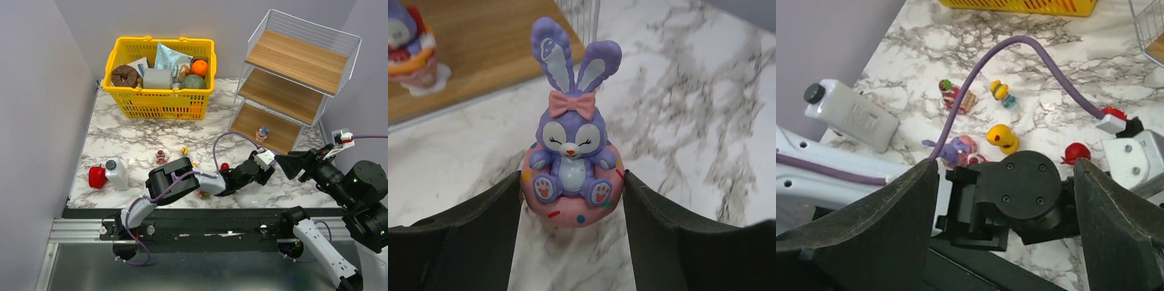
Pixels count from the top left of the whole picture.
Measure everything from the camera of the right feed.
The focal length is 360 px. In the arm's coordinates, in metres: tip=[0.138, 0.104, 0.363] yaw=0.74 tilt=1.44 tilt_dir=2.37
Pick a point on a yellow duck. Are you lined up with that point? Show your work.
Yellow duck: at (1002, 138)
Spot straight below the gripper: (1145, 277)
Gap right in the picture ≈ -0.167 m
Gap up in the picture ≈ 0.200 m
Picture right, in the arm's axes = (cos(yaw), sin(yaw)) = (cos(0.74), sin(0.74)) = (0.738, 0.674)
Picture up, in the arm's axes = (-sin(yaw), cos(yaw)) = (-0.674, 0.738)
Move = gap right * picture right + gap up * picture up = -0.167 * (0.738, 0.674) + 0.200 * (-0.674, 0.738) = (-0.258, 0.035) m
New position = tip + move = (0.138, 0.104) + (-0.258, 0.035) = (-0.120, 0.139) m
Length of the move = sqrt((-0.258)^2 + 0.035^2) = 0.260 m
Lined up (within 0.02 m)? 0.260 >= 0.02, so no
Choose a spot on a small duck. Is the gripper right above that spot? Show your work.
Small duck: at (1002, 91)
Spot straight below the gripper: (1145, 277)
Gap right in the picture ≈ -0.169 m
Gap up in the picture ≈ 0.288 m
Picture right, in the arm's axes = (cos(yaw), sin(yaw)) = (cos(0.74), sin(0.74)) = (0.738, 0.674)
Picture up, in the arm's axes = (-sin(yaw), cos(yaw)) = (-0.674, 0.738)
Move = gap right * picture right + gap up * picture up = -0.169 * (0.738, 0.674) + 0.288 * (-0.674, 0.738) = (-0.319, 0.099) m
New position = tip + move = (0.138, 0.104) + (-0.319, 0.099) = (-0.181, 0.203) m
Length of the move = sqrt((-0.319)^2 + 0.099^2) = 0.334 m
Lined up (within 0.02 m)? 0.334 >= 0.02, so no
